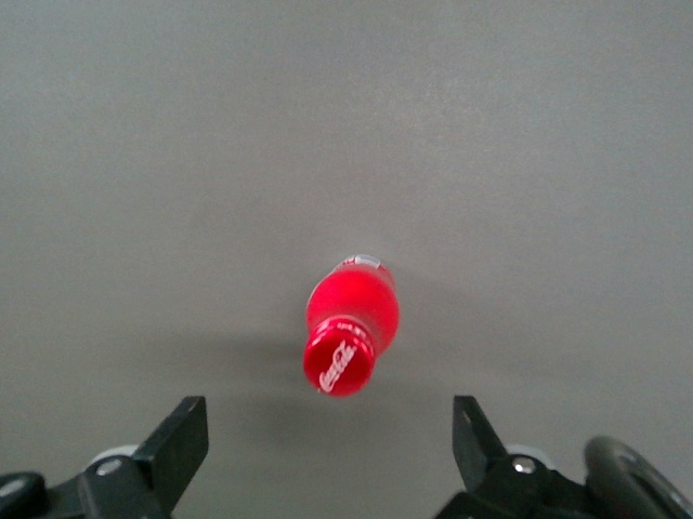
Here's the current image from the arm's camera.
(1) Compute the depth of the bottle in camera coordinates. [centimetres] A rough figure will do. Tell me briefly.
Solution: Maybe 17 cm.
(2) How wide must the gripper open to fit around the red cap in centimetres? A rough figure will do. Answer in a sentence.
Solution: I'd put it at 3 cm.
